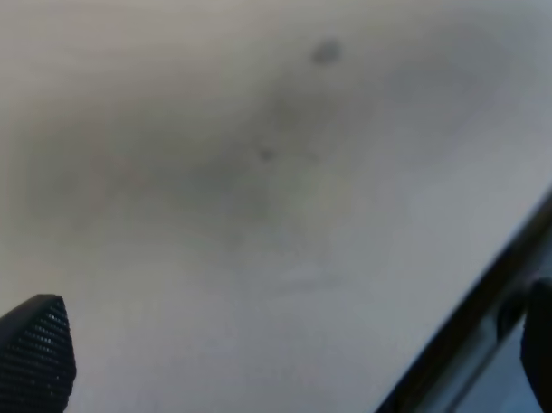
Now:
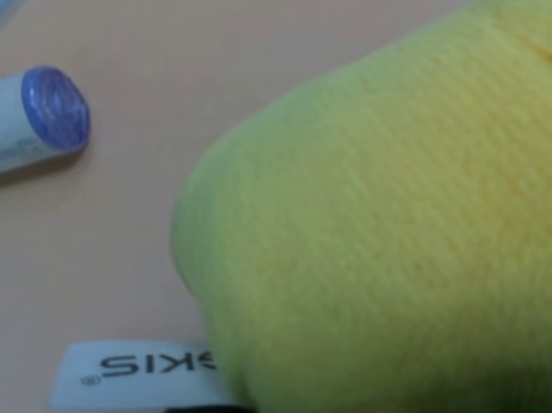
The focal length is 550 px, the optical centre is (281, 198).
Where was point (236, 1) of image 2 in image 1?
out of view
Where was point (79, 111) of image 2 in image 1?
out of view
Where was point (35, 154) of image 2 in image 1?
out of view
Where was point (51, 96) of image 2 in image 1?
out of view
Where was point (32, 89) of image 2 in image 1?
out of view
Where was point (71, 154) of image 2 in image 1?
out of view
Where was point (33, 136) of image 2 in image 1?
out of view
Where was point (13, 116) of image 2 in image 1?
out of view
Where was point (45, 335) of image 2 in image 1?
out of view
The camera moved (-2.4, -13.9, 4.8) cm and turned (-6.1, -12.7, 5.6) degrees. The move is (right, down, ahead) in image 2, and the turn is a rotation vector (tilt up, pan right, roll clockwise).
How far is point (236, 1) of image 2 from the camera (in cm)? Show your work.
Same point in image 1: out of view, so can't triangulate
Estimated depth ~ 39.5 cm
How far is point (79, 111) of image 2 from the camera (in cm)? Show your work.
Same point in image 1: out of view, so can't triangulate
Estimated depth ~ 39.8 cm
